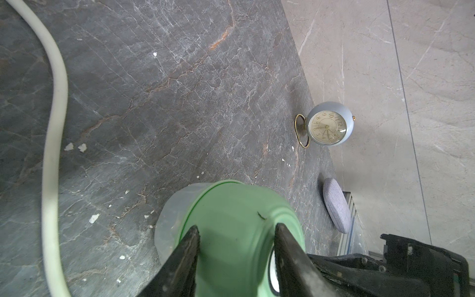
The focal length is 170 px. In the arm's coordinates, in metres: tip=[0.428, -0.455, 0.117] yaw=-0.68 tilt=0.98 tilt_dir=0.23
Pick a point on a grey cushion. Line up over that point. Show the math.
Grey cushion: at (336, 206)
Going straight down, the gripper lands at: (237, 235)
Offset right in the picture ≈ 0.391 m
Offset up in the picture ≈ -0.019 m, after correcting for the viewing angle (in raw pixels, the point is above the landing spot)
Picture right, in the arm's axes = (cos(yaw), sin(yaw)) = (cos(-0.68), sin(-0.68)) = (0.778, -0.629)
Picture up, in the arm's axes = (-sin(yaw), cos(yaw)) = (0.629, 0.778)
Move = offset right × picture right + offset up × picture up = 0.391 × (0.778, -0.629) + (-0.019) × (0.629, 0.778) = (0.292, -0.261) m
Goal = tip + move = (0.428, -0.455) + (0.292, -0.261) = (0.720, -0.716) m
Length of the move = √(0.292² + (-0.261)²) = 0.392 m
Lined up before the move (within 0.02 m)? 0.392 ≥ 0.02, so no
